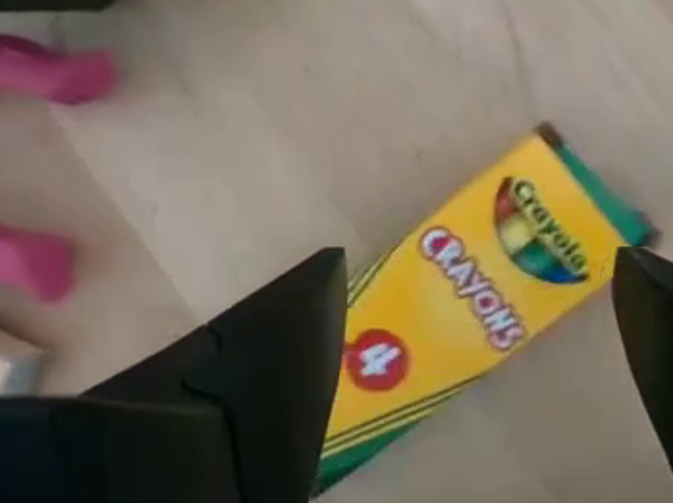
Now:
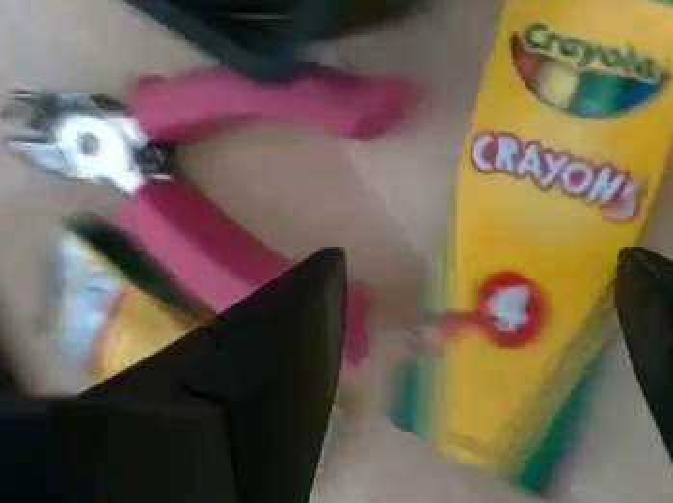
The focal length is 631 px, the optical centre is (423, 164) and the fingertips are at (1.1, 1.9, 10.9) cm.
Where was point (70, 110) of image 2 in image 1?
out of view
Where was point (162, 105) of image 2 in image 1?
out of view
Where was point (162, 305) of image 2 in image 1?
out of view
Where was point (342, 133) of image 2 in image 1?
[44, 98]
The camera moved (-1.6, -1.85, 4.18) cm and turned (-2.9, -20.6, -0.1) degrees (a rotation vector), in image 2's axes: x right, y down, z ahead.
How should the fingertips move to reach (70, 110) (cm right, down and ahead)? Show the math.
Same point in image 1: out of view, so can't triangulate
Depth by eye: about 18.1 cm
Right of the camera = (x - centre x) * depth / focal length = (70 - 423) * 18.1 / 631 = -10.1 cm
Down from the camera = (y - centre y) * depth / focal length = (110 - 164) * 18.1 / 631 = -1.5 cm
From the fingertips = (right, down, depth) - fingertips = (-10.1, -1.5, 18.1) - (1.1, 1.9, 10.9) = (-11.2, -3.4, 7.2) cm
Would the fingertips close on that exact spot? no
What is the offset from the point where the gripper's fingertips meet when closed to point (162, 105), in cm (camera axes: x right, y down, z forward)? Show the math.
Same point in image 1: out of view, so can't triangulate
Depth by eye: about 15.5 cm
Right of the camera = (x - centre x) * depth / focal length = (162 - 423) * 15.5 / 631 = -6.4 cm
Down from the camera = (y - centre y) * depth / focal length = (105 - 164) * 15.5 / 631 = -1.4 cm
From the fingertips = (right, down, depth) - fingertips = (-6.4, -1.4, 15.5) - (1.1, 1.9, 10.9) = (-7.5, -3.3, 4.6) cm
Would the fingertips close on that exact spot? no
